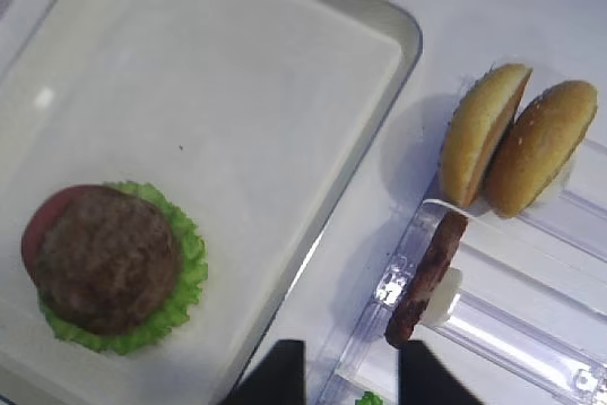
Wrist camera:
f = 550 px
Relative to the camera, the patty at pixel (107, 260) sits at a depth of 36 centimetres.
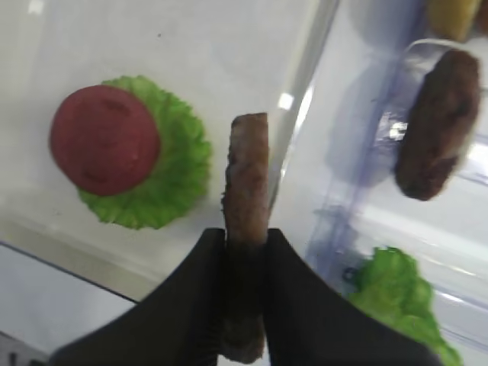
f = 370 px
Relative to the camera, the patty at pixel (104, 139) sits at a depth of 28 centimetres.
